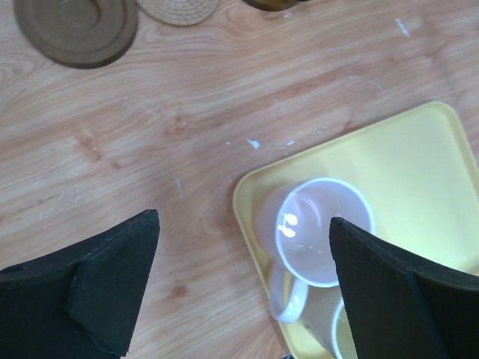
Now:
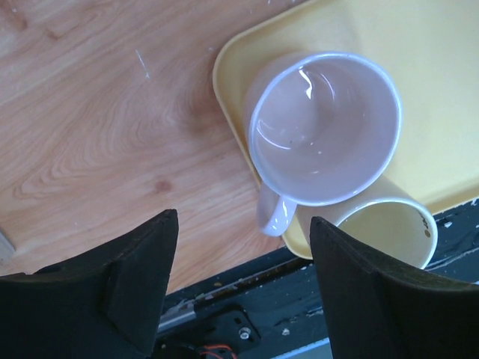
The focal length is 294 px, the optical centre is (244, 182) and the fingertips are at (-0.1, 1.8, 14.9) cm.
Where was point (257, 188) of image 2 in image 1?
[263, 292]
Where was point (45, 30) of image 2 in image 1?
[112, 162]
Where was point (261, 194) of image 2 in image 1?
[271, 292]
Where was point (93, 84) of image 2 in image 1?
[138, 200]
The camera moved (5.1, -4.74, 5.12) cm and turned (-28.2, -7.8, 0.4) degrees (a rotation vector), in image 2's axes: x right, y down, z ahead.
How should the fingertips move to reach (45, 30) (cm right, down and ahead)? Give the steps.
Match in image 1: (112, 162)
Lens distortion: small
Corrected for the turn = (112, 162) rotated by (28.2, 7.8, -0.4) degrees = (140, 4)
Shift in x = 140 - 45 = 95 px
Pixels from centre = 140 - 244 = -104 px
Depth = (focal length · move right - pixels from centre · move ahead) / shift = (294 · 5.1 - (-104) · 5.12) / 95 = (1499.4 - (-532.48)) / 95 = 2031.88 / 95 = 21.4 cm
Right of the camera ≈ -14.7 cm
Down from the camera ≈ -11.3 cm
Offset = (right, down, depth) - fingertips = (-14.7, -11.3, 21.4) - (-0.1, 1.8, 14.9) = (-14.6, -13.1, 6.5) cm
Would closing now pinch that exact spot? no
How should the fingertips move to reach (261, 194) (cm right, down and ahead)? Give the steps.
Match in image 1: (271, 292)
Lens distortion: small
Corrected for the turn = (271, 292) rotated by (28.2, 7.8, -0.4) degrees = (310, 142)
Shift in y = 142 - 194 = -52 px
Pixels from centre = 142 - 182 = -40 px
Depth = (focal length · move down - pixels from centre · move ahead) / shift = (294 · (-4.74) - (-40) · 5.12) / (-52) = (-1393.56 - (-204.8)) / (-52) = -1188.76 / (-52) = 22.9 cm
Right of the camera = (x - centre x) · depth / focal length = (261 - 244) · 22.9 / 294 = 1.3 cm
Down from the camera = (y - centre y) · depth / focal length = (194 - 182) · 22.9 / 294 = 0.9 cm
Offset = (right, down, depth) - fingertips = (1.3, 0.9, 22.9) - (-0.1, 1.8, 14.9) = (1.4, -0.9, 8.0) cm
Would closing now pinch that exact spot? no
